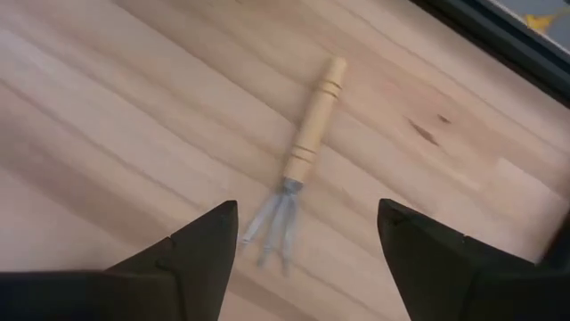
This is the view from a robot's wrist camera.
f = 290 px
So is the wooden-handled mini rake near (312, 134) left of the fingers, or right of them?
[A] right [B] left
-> [A] right
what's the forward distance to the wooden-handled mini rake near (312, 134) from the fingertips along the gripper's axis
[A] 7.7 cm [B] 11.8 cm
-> [B] 11.8 cm
